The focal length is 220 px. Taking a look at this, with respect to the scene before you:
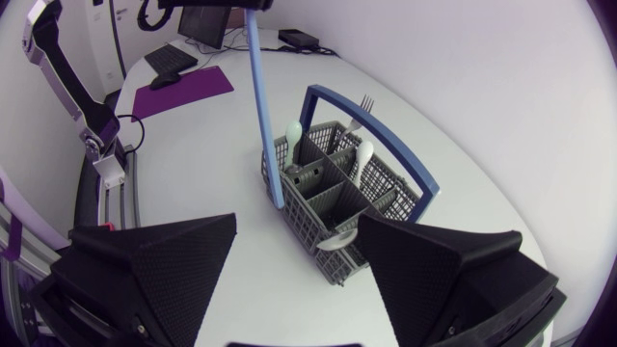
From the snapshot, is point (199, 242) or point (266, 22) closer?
point (199, 242)

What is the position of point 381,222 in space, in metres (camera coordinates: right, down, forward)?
(0.032, 0.024, 0.080)

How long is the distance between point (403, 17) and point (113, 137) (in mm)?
924

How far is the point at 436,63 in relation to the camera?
0.578m

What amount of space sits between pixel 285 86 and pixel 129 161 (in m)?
0.525

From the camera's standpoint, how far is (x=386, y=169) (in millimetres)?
321

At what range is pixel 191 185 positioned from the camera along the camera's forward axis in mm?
396

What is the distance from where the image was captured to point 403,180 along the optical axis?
0.301 meters

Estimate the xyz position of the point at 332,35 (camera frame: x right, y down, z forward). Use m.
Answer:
(0.163, -0.639, 0.960)

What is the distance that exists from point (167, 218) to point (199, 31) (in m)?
0.940

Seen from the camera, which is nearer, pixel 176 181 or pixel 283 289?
pixel 283 289

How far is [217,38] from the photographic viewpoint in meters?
0.751

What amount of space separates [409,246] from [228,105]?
0.613 meters

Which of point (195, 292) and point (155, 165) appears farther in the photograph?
point (155, 165)

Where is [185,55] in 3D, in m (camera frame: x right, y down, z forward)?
(-0.514, -0.483, 0.808)

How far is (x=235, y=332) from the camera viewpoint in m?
0.233

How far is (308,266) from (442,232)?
11.80 inches

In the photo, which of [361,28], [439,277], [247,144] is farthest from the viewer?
[361,28]

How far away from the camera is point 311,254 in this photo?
31.9 cm

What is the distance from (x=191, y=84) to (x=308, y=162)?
56.8 cm

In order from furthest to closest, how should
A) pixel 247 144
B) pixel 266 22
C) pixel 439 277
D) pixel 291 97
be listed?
pixel 266 22
pixel 291 97
pixel 247 144
pixel 439 277

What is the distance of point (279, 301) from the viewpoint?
0.903 ft

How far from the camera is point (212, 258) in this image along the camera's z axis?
77 millimetres
